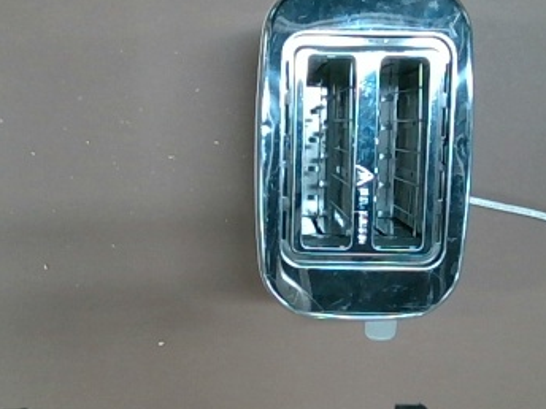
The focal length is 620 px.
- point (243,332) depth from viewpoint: 641 mm
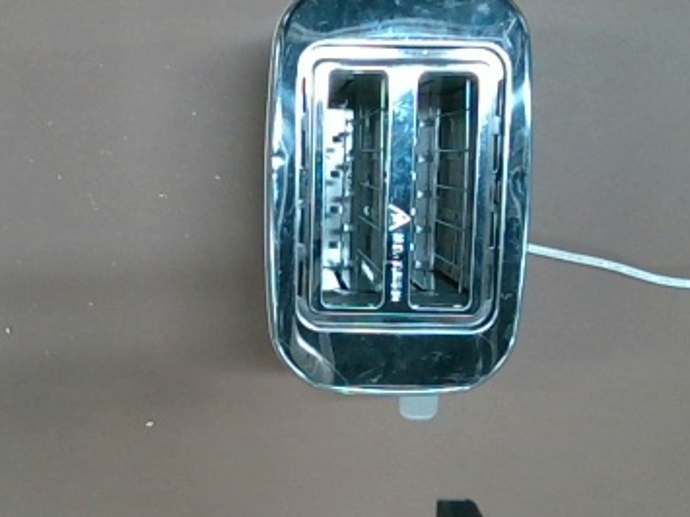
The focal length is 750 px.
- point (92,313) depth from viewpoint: 613 mm
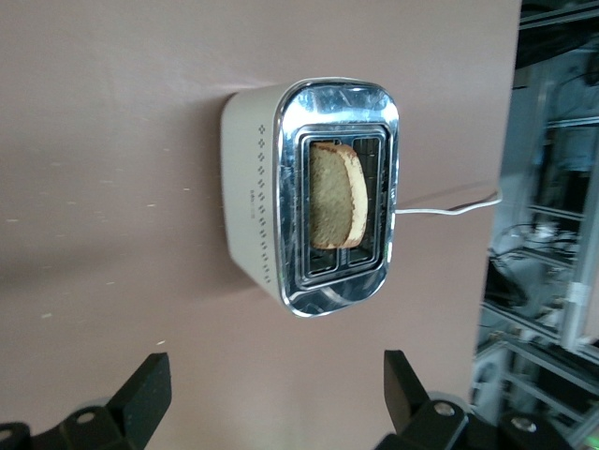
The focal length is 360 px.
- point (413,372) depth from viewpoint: 126 mm
